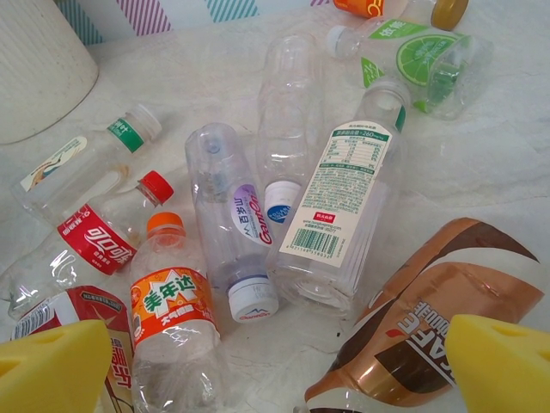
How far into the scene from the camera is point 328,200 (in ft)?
0.68

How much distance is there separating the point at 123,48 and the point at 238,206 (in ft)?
1.76

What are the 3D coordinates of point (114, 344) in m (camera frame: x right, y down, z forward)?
(-0.105, 0.092, 0.225)

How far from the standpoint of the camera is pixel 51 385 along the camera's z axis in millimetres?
71

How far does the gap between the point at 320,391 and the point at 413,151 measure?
0.21 m

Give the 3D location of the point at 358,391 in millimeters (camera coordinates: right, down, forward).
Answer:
(44, 92, 169)

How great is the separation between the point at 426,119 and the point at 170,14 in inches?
19.68

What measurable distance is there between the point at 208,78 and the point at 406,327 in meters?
0.41

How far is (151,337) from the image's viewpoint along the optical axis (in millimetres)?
201

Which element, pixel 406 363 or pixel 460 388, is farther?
pixel 406 363

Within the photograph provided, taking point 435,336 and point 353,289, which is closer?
point 435,336

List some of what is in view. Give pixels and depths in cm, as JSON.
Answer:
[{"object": "brown coffee bottle", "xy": [430, 336], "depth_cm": 16.0}, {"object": "orange-labelled bottle", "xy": [168, 311], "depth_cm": 20.8}, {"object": "bin wall", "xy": [39, 60], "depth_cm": 47.2}]

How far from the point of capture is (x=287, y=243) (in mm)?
198

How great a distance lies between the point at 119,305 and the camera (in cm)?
26.3

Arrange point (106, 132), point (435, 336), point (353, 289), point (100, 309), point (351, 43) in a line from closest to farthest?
point (435, 336) → point (353, 289) → point (100, 309) → point (351, 43) → point (106, 132)

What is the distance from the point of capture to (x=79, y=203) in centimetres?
35.8

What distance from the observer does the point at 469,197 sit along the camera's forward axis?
25.4 centimetres

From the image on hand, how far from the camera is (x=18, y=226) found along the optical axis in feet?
1.32
